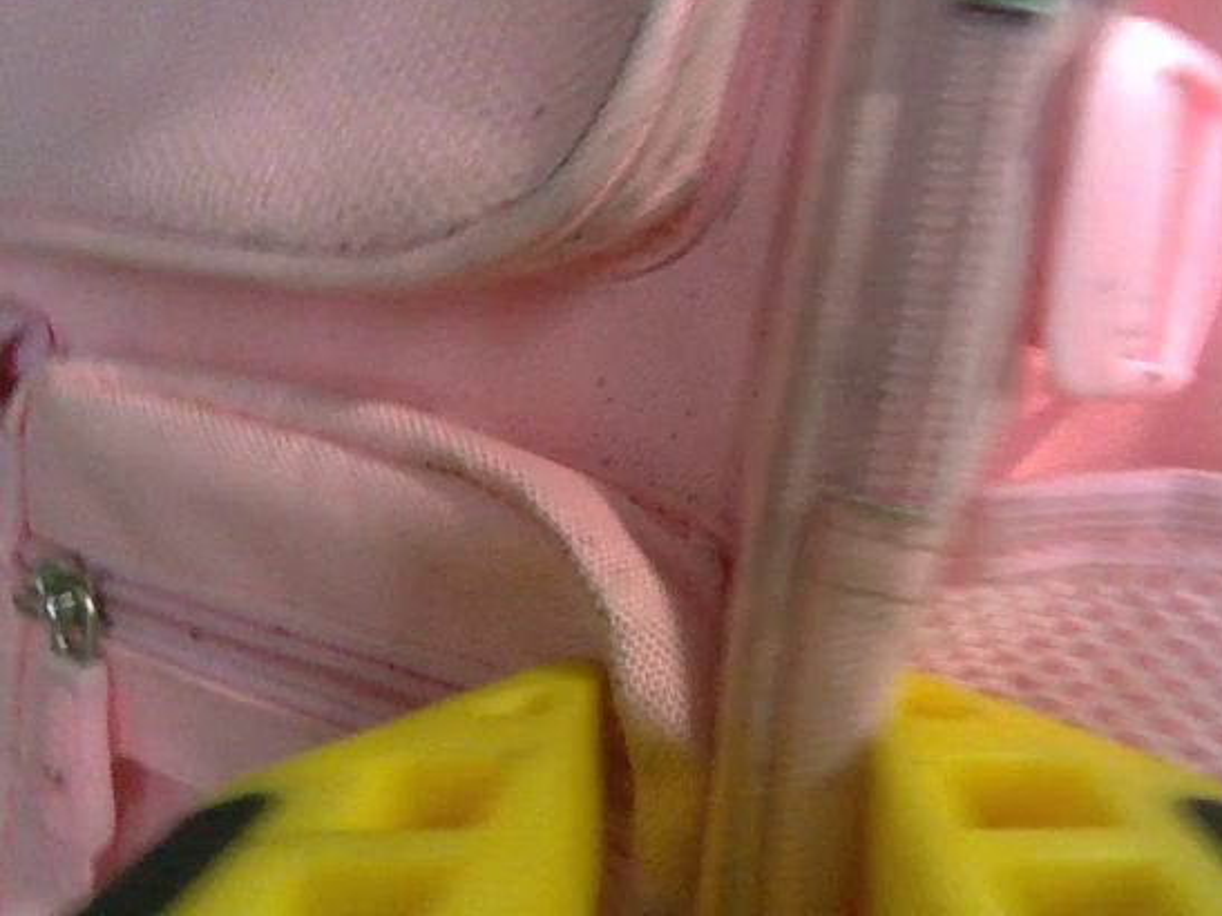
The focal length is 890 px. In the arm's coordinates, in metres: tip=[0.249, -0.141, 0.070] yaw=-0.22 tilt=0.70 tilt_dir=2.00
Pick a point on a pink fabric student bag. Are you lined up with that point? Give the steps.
Pink fabric student bag: pixel (405, 150)
Spot straight below the gripper: (723, 706)
Gap right in the picture ≈ -0.025 m
Gap up in the picture ≈ 0.057 m
Picture right, in the arm's axes = (cos(yaw), sin(yaw)) = (cos(-0.22), sin(-0.22)) = (0.976, -0.218)
Picture up, in the arm's axes = (-sin(yaw), cos(yaw)) = (0.218, 0.976)
Move = gap right × picture right + gap up × picture up = -0.025 × (0.976, -0.218) + 0.057 × (0.218, 0.976) = (-0.012, 0.061) m
Target = tip + move = (0.249, -0.141) + (-0.012, 0.061) = (0.237, -0.080) m
Distance to move = √((-0.012)² + 0.061²) = 0.062 m
Lined up (within 0.02 m)? 0.062 ≥ 0.02, so no
